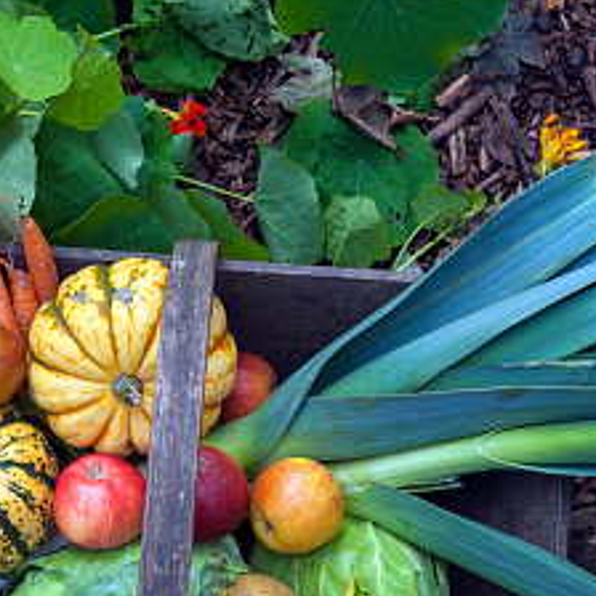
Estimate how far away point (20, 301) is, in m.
2.346
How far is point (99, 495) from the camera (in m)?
2.093
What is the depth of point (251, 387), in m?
2.396
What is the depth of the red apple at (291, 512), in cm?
214.1
